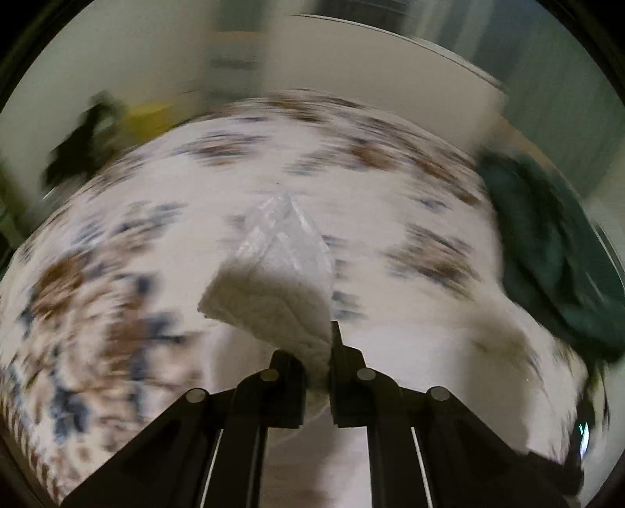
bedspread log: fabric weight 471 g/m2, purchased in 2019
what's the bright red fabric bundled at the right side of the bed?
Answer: The bundled fabric on the right is dark green, not red.
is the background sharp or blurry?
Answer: Blurry, looks like motion blur.
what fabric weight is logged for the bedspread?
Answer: 471 g/m2
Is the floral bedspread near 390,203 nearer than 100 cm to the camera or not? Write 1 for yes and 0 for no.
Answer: 1
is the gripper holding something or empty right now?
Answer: It's holding a whitish item pinched between its two jaws.
